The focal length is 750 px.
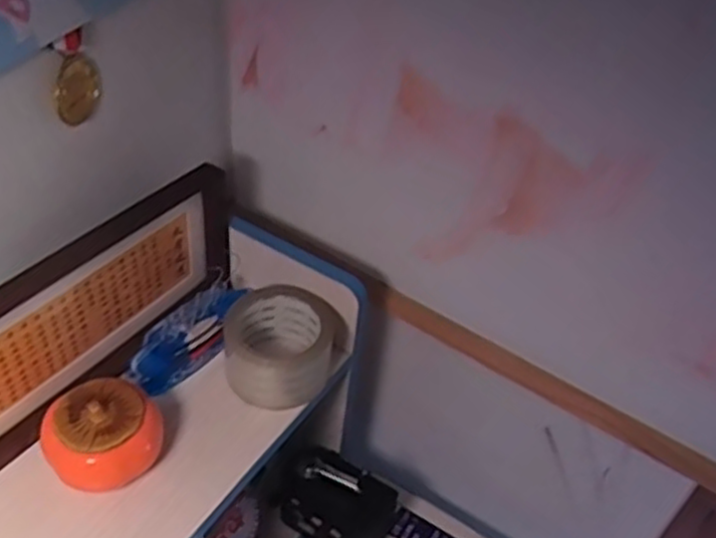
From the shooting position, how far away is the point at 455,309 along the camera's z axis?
71.7cm

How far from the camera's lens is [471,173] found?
24.54 inches

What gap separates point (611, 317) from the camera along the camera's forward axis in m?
0.63

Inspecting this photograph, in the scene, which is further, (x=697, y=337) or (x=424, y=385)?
(x=424, y=385)

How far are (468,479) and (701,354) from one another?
1.223 ft

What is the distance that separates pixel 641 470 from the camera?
0.72 meters

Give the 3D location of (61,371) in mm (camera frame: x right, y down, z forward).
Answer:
(-251, 86, 635)

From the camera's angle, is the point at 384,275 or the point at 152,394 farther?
the point at 384,275

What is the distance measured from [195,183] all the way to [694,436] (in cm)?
49.6

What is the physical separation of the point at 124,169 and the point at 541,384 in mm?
427

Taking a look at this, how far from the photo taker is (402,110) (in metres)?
0.63

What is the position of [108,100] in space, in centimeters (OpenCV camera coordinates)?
(-20.1, -13.6, 60.6)

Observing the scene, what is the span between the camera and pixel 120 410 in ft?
1.90

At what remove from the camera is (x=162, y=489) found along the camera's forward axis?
0.62m

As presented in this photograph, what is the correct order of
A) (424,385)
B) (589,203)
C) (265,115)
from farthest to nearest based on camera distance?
(424,385) → (265,115) → (589,203)

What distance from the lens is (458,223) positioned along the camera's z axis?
2.177 ft

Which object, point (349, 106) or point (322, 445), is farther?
point (322, 445)

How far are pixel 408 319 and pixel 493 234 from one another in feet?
0.50

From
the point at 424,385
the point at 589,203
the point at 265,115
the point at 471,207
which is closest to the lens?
the point at 589,203

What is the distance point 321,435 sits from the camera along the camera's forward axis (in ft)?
2.76

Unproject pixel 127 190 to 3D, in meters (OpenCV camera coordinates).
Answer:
(-0.204, -0.069, 0.666)

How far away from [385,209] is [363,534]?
344mm

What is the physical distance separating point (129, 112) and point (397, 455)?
21.15 inches
